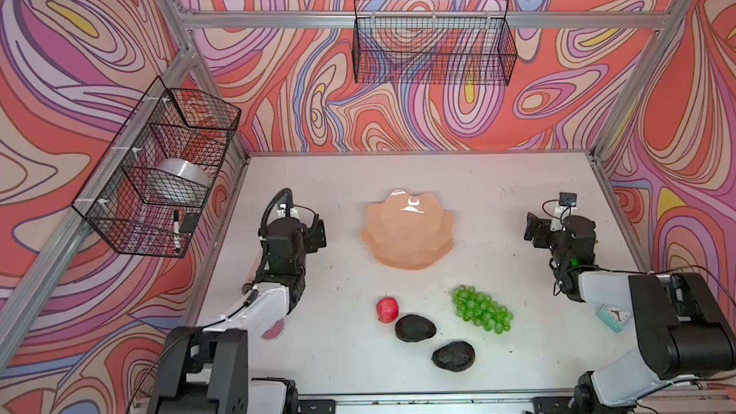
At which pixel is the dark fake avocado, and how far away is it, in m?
(410, 328), 0.821 m
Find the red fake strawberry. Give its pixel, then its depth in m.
(388, 309), 0.849 m
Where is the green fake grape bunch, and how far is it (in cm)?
(479, 309), 85.2 cm
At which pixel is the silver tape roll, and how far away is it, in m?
(181, 170), 0.753 m
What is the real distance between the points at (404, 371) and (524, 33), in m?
0.897
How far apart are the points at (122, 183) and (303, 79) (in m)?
0.540
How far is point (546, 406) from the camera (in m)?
0.763
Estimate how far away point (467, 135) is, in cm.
123.2
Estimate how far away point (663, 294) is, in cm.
49.9
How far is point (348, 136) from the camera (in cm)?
122.8
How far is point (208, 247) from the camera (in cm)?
105.8
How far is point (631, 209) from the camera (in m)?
1.110
